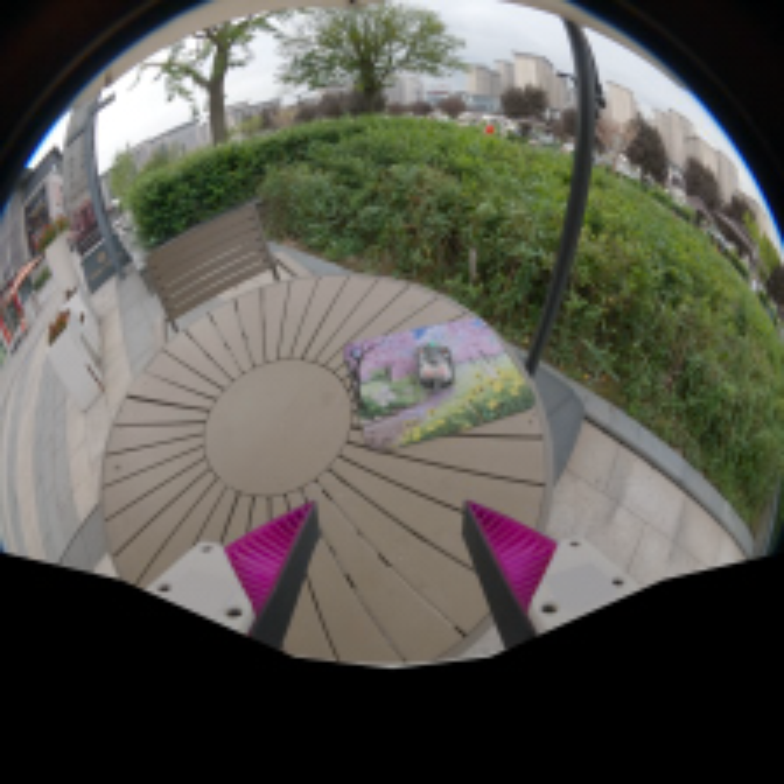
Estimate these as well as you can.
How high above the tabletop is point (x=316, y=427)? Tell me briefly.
Relative to the tabletop, the height of point (x=316, y=427) is 0.0 cm.
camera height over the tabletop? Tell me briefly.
The camera is 37.7 cm above the tabletop.
